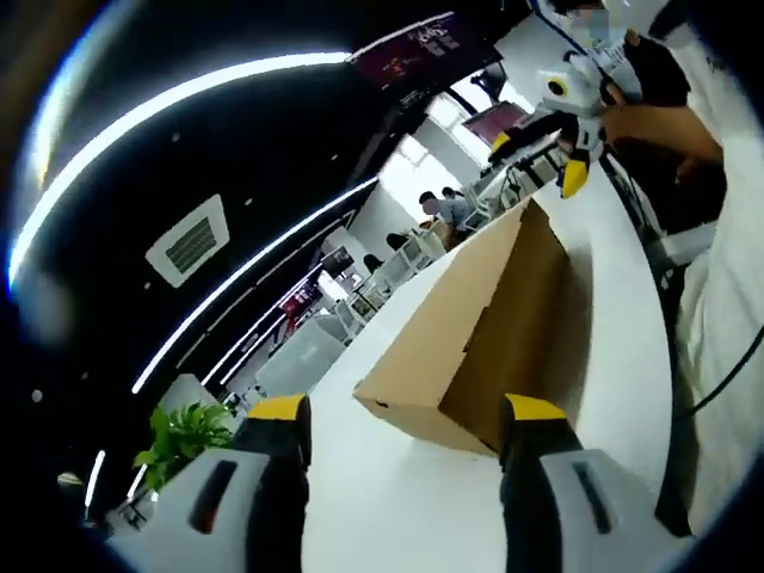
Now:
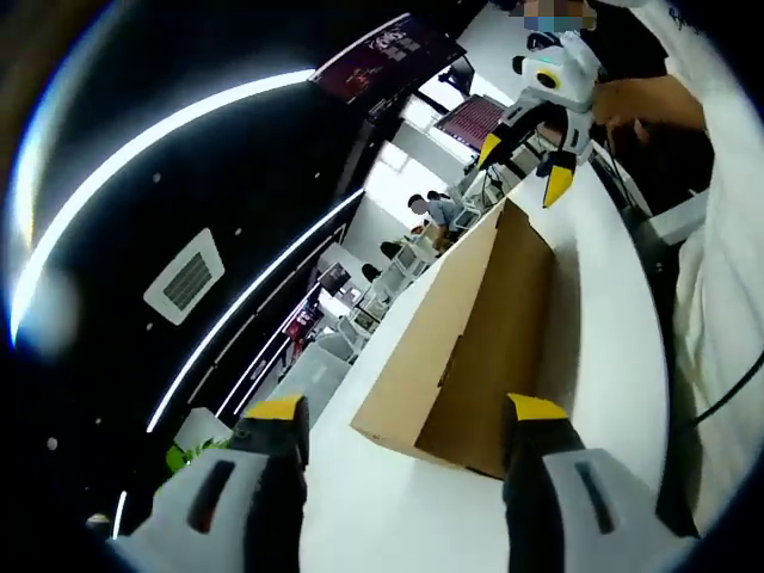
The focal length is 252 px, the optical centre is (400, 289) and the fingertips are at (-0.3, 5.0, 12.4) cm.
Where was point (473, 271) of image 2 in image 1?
[493, 258]
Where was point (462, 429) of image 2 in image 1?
[477, 402]
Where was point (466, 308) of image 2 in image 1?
[486, 293]
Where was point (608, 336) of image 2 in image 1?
[617, 336]
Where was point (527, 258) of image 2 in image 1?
[543, 257]
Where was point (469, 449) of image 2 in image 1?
[483, 424]
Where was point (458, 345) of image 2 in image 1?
[478, 327]
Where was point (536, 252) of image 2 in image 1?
[552, 253]
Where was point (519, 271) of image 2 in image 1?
[536, 268]
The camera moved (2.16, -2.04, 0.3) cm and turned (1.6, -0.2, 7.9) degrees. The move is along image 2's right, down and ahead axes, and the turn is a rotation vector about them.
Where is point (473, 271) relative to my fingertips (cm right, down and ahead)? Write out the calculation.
Match in image 1: (493, 258)
Lens distortion: too large to triangulate
Estimated depth: about 23.9 cm
Right of the camera: about 7.2 cm
Down from the camera: about -1.8 cm
From the fingertips = (right, down, depth) - fingertips = (7.2, -1.8, 23.9) - (-0.3, 5.0, 12.4) = (7.5, -6.8, 11.5) cm
Between the fingers? no
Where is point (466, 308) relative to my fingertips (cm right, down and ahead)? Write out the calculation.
Match in image 1: (486, 293)
Lens distortion: too large to triangulate
Estimated depth: about 19.5 cm
Right of the camera = (x - centre x) * depth / focal length = (466 - 400) * 19.5 / 252 = 5.1 cm
Down from the camera = (y - centre y) * depth / focal length = (308 - 289) * 19.5 / 252 = 1.5 cm
From the fingertips = (right, down, depth) - fingertips = (5.1, 1.5, 19.5) - (-0.3, 5.0, 12.4) = (5.4, -3.5, 7.1) cm
Between the fingers? no
